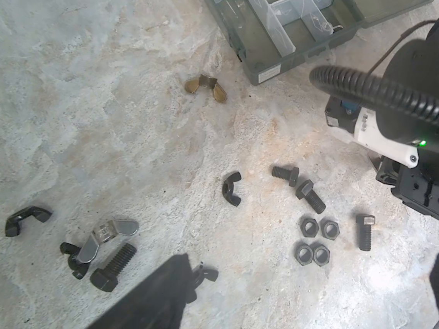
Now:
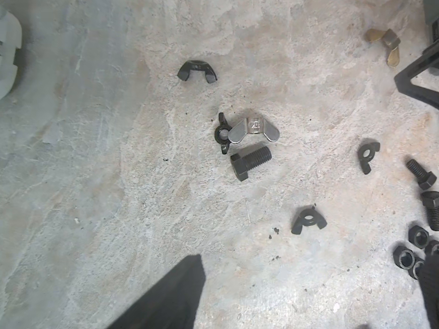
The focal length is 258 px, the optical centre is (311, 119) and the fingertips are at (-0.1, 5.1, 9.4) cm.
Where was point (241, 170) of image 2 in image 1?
[102, 283]
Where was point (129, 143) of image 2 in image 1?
out of view
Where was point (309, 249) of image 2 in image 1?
[213, 305]
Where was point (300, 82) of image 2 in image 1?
[141, 165]
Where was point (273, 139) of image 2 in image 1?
[133, 232]
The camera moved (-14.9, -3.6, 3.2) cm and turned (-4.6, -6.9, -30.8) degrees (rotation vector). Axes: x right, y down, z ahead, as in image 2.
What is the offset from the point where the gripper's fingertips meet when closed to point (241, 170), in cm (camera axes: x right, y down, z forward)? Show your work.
Same point in image 1: (102, 283)
Lens distortion: small
Without the rotation = (102, 283) rotated by (4.6, 6.9, 30.8) degrees = (112, 138)
Parallax in x = 112 − 241 = -129 px
Pixels from centre = 112 − 311 = -199 px
Depth = (focal length × move right − pixels from centre × move ahead) ÷ parallax = (258 × (-14.9) − (-199) × 3.2) ÷ (-129) = (-3844.2 − (-636.8)) ÷ (-129) = -3207.4 ÷ (-129) = 24.9 cm
Right of the camera ≈ -6.7 cm
Down from the camera ≈ 4.6 cm
Offset = (right, down, depth) − fingertips = (-6.7, 4.6, 24.9) − (-0.1, 5.1, 9.4) = (-6.6, -0.5, 15.5) cm
Would the fingertips close on that exact spot? no
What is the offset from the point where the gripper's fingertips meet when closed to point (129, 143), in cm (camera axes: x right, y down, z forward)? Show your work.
Same point in image 1: out of view, so can't triangulate
Depth by eye ≈ 25.9 cm
Right of the camera ≈ -18.2 cm
Down from the camera ≈ 2.2 cm
Offset = (right, down, depth) − fingertips = (-18.2, 2.2, 25.9) − (-0.1, 5.1, 9.4) = (-18.1, -2.9, 16.5) cm
Would the fingertips close on that exact spot? no
